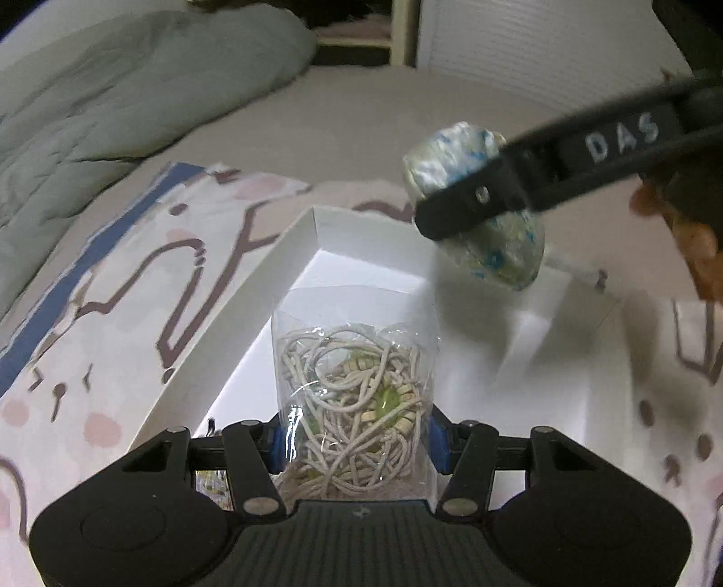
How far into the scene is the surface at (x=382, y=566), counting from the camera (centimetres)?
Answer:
~4.5 centimetres
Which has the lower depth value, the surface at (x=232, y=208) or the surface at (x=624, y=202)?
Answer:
The surface at (x=232, y=208)
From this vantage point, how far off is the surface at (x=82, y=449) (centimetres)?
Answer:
~18.6 centimetres
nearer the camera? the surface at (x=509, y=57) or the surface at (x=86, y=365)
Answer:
The surface at (x=86, y=365)
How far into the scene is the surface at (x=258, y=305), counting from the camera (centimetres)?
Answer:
~24.5 centimetres
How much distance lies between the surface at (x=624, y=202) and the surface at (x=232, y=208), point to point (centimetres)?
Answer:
~61.4 centimetres
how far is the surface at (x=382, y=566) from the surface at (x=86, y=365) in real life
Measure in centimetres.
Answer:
~31.0 centimetres
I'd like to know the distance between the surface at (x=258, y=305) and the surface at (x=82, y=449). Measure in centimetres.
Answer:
~19.3 centimetres
